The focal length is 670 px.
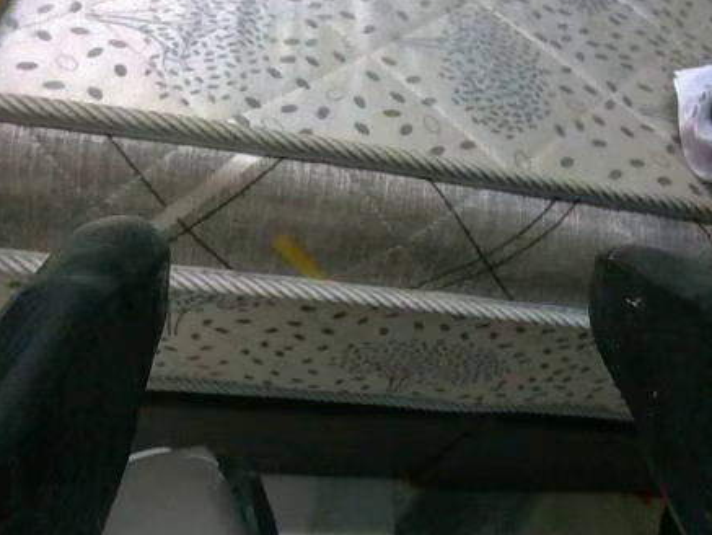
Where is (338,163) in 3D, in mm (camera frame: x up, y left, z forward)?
(47, 8, 298)

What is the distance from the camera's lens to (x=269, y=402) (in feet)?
1.470

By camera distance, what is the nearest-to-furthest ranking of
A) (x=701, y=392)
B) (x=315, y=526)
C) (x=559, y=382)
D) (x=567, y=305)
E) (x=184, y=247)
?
(x=701, y=392) → (x=184, y=247) → (x=567, y=305) → (x=559, y=382) → (x=315, y=526)

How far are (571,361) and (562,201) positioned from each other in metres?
0.121

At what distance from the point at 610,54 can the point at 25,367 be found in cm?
40.5

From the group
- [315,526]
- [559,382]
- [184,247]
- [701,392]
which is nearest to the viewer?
[701,392]

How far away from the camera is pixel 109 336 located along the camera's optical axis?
0.246ft

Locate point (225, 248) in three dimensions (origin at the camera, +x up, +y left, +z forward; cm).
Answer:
(0.9, 6.0, 30.5)

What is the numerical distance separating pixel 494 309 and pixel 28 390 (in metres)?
0.303

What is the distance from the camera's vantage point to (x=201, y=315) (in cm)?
34.2

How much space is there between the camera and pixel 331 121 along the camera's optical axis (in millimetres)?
309

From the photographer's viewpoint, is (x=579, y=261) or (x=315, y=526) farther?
(x=315, y=526)

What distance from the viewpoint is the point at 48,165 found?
27.3 centimetres

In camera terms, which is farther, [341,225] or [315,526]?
[315,526]

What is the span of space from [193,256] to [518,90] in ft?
0.632

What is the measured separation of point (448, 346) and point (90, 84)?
231mm

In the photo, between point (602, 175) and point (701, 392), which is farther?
point (602, 175)

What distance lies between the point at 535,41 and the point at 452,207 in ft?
0.464

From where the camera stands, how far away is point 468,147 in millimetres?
323

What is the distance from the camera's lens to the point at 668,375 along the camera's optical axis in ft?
0.262

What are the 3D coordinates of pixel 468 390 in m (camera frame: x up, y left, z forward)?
(-0.080, -0.073, 0.439)

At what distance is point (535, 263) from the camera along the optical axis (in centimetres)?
32.9

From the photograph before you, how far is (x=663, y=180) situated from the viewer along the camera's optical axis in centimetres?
34.6
